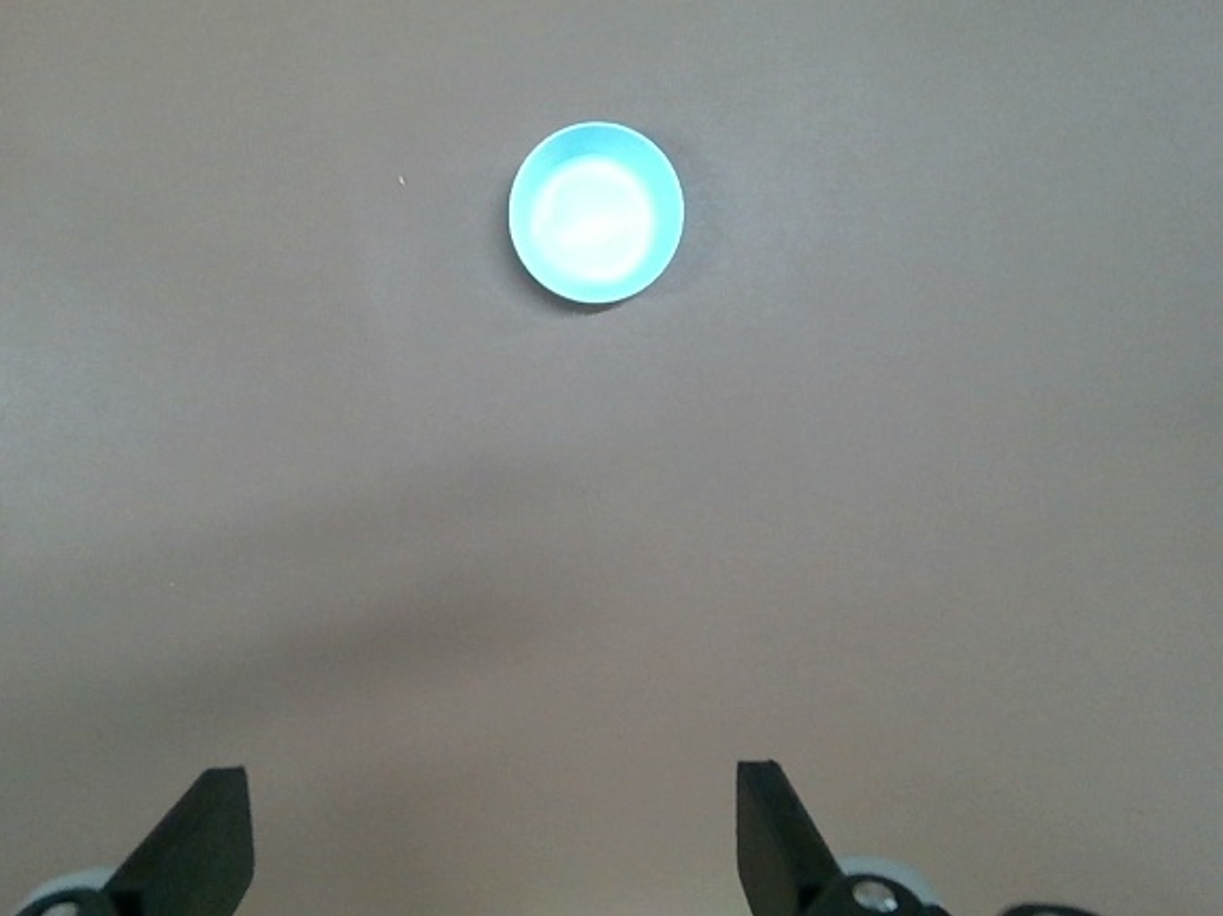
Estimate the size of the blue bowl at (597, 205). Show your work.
True span: about 12.2 cm
Edges: (596, 122), (596, 303)
Span in pixels = 303 - 122 = 181 px
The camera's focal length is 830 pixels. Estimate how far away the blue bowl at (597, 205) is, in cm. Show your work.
Distance = focal length * true span / span in pixels = 830 * 12.2 / 181 = 55.9 cm
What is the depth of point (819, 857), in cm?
11.5
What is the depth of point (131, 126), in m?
0.588
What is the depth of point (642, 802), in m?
0.672
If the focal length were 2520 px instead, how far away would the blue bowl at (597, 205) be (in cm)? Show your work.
Distance = focal length * true span / span in pixels = 2520 * 12.2 / 181 = 169.9 cm
